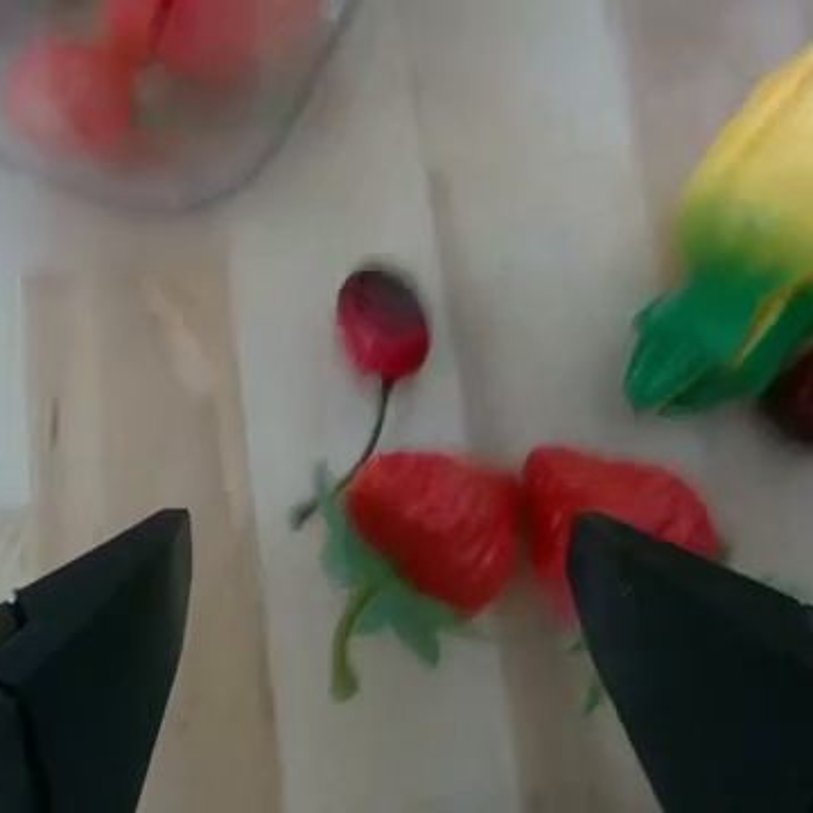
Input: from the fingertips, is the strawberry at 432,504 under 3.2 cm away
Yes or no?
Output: yes
